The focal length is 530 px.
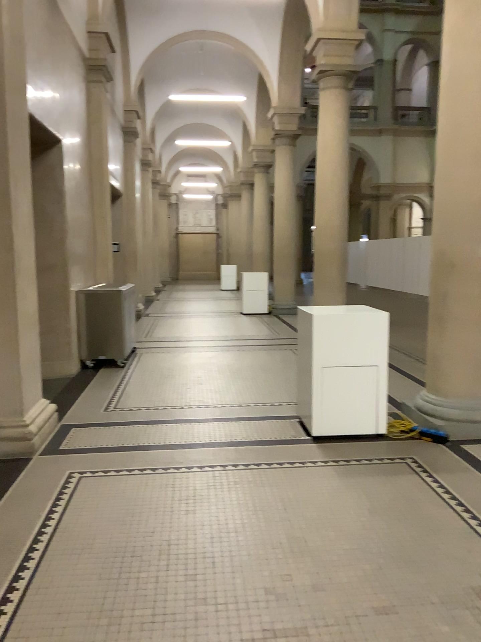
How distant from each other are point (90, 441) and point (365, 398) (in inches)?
85.8

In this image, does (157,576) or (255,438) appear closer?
(157,576)

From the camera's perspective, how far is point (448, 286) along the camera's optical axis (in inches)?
168

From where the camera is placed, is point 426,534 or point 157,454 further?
point 157,454

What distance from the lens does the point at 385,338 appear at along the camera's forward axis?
4.17 m

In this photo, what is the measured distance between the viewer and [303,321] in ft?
14.5

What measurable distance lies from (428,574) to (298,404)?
95.3 inches

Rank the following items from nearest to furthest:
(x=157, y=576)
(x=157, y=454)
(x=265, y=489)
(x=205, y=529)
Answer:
(x=157, y=576), (x=205, y=529), (x=265, y=489), (x=157, y=454)

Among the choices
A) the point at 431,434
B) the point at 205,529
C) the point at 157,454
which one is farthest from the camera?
the point at 431,434

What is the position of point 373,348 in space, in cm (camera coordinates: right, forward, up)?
(103, 416, -23)

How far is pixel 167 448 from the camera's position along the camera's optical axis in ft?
13.1

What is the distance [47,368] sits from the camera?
4.91 meters

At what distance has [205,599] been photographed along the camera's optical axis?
227 cm

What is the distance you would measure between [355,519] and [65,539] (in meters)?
1.55

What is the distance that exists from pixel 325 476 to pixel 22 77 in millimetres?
3598

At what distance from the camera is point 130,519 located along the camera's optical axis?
9.64 ft

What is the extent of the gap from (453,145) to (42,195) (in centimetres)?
337

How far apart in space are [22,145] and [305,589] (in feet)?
11.4

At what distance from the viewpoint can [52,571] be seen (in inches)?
97.3

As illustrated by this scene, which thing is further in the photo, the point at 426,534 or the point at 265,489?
the point at 265,489

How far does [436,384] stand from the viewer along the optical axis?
447 cm

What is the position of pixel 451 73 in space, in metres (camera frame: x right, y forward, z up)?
(1.61, 4.11, 1.90)

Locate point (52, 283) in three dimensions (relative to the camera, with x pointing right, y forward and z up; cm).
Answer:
(-171, 483, 32)
